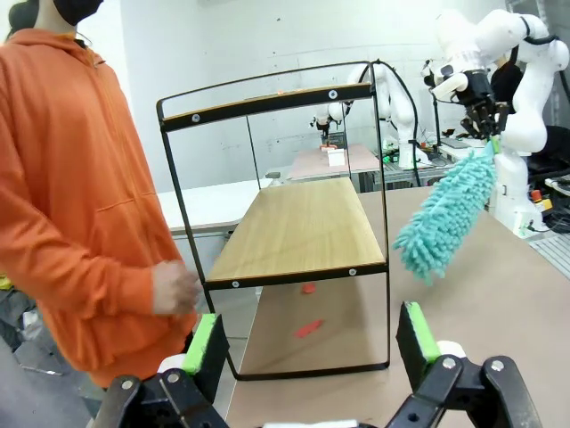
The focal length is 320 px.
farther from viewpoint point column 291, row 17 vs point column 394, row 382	Point column 291, row 17.
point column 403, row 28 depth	2.98 m.
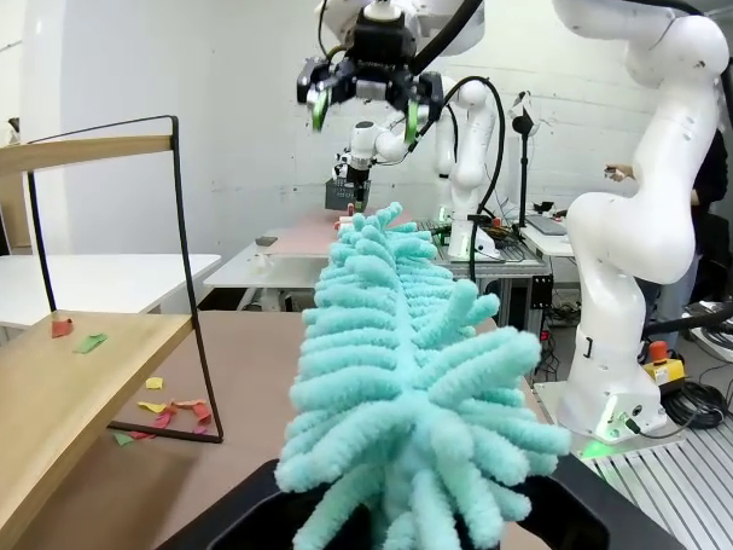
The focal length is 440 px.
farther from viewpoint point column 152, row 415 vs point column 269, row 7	Point column 269, row 7.
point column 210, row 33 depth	2.85 m.
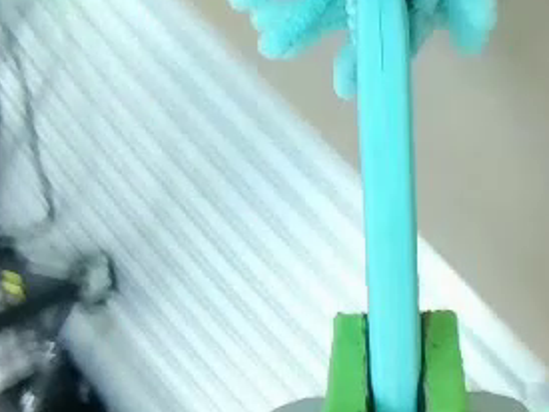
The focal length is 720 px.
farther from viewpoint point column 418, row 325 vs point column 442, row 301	Point column 442, row 301.
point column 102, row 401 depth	0.79 m.
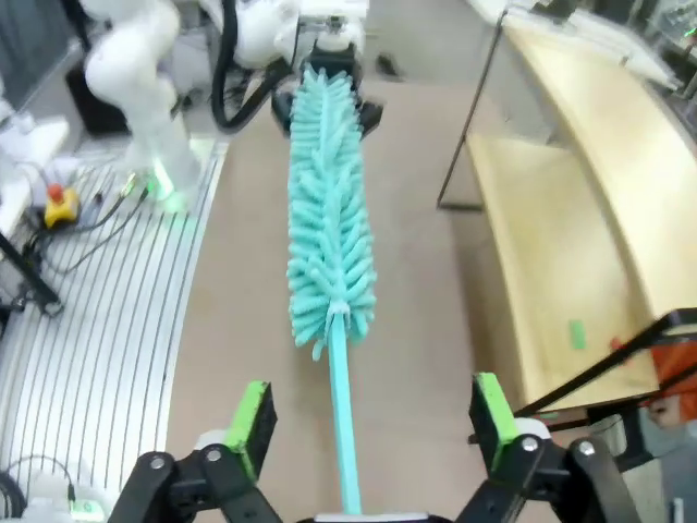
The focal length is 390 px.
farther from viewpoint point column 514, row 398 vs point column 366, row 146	Point column 366, row 146.
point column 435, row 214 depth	0.66 m.
